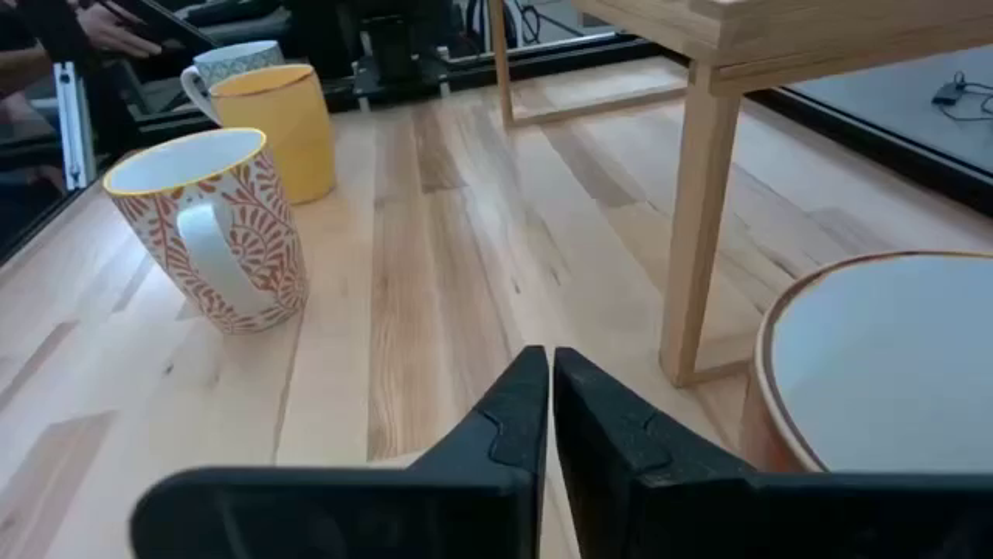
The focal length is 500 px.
side offset from the gripper to the mug at pixel (194,191): left: 7 inches
the mug at pixel (194,191) ahead of fingertips along the approach axis: 6 inches
